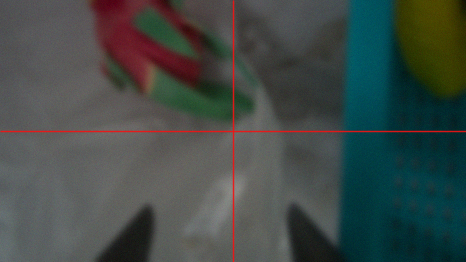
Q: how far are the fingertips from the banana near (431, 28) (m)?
The gap from the gripper tips to the banana near (431, 28) is around 0.163 meters.
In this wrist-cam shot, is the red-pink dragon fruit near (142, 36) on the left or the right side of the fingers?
To line up with the red-pink dragon fruit near (142, 36), the gripper must shift left.
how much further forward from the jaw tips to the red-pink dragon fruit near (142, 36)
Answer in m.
The gripper's remaining advance to be level with the red-pink dragon fruit near (142, 36) is 0.098 meters.
